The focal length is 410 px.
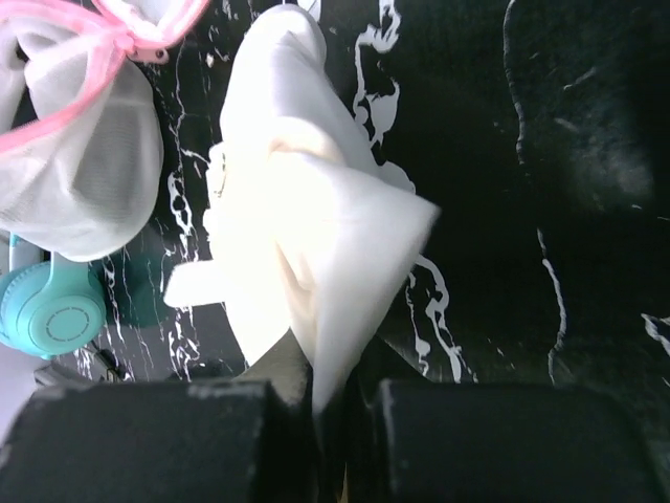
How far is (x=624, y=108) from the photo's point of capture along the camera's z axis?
114 millimetres

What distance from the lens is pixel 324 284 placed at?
8.9 cm

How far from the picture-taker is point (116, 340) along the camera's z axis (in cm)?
40.7

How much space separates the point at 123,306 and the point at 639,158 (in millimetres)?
396

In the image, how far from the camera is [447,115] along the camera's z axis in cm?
14.8

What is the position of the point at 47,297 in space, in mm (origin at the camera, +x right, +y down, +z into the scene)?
(-250, 35, 347)

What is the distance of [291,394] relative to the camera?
0.224ft

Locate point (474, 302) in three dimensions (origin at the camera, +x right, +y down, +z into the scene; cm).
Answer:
(5.1, 1.7, 15.4)

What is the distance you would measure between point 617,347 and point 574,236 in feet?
0.121

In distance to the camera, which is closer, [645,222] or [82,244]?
[645,222]

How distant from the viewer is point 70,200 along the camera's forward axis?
223 mm

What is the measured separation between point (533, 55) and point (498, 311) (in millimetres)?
86

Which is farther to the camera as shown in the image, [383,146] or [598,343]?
[383,146]

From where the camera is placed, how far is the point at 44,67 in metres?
0.210

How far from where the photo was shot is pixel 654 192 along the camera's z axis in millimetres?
113

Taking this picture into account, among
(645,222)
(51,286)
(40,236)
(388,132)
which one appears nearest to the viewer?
(645,222)

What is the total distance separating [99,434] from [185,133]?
257 mm
